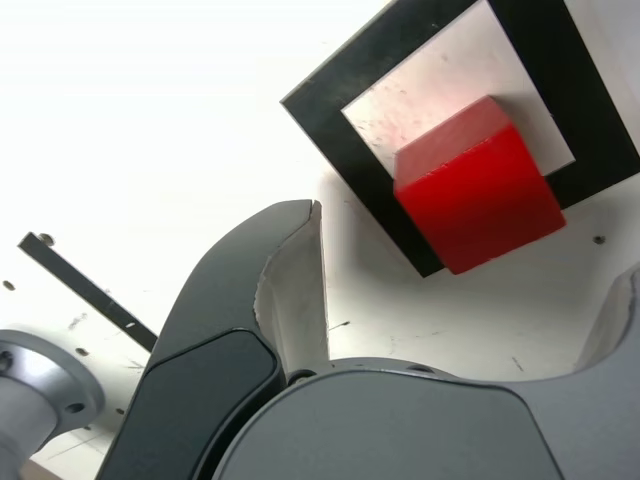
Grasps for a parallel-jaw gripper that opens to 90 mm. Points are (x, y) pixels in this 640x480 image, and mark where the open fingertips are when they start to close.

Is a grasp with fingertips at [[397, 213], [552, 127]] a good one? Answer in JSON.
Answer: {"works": true}

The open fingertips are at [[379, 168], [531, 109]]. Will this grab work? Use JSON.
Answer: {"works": true}

